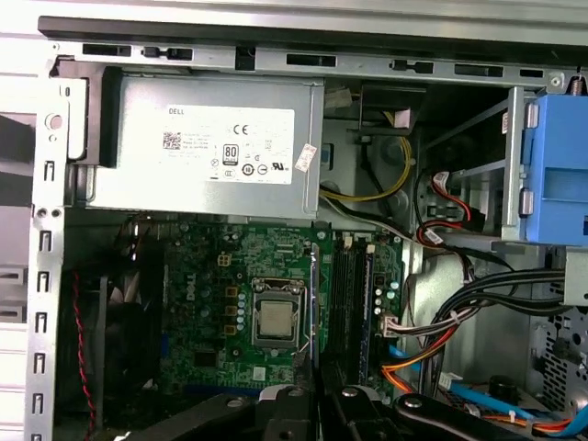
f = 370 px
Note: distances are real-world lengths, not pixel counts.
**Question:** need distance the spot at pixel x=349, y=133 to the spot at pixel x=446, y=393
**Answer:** 259mm.

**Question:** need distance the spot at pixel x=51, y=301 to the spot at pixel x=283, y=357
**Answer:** 216mm.

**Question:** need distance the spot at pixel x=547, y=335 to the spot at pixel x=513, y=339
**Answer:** 30mm.

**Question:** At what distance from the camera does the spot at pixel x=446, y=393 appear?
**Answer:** 328mm.

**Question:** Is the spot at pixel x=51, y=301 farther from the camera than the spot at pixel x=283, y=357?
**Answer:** No.

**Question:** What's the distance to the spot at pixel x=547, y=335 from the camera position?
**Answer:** 352mm.

